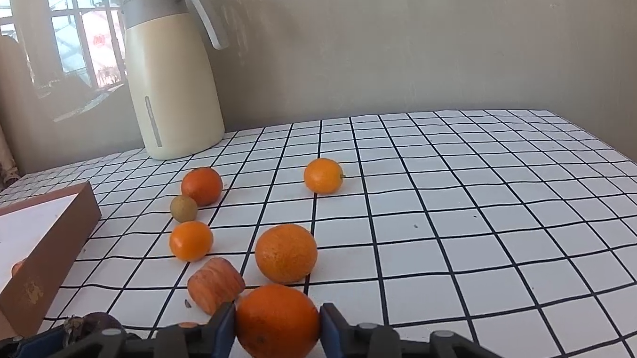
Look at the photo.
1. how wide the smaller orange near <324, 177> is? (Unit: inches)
1.4 in.
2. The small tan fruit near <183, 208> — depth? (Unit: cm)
31.2 cm.
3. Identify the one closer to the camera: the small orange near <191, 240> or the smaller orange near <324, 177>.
The small orange.
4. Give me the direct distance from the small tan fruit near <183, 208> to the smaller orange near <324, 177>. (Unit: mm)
131 mm.
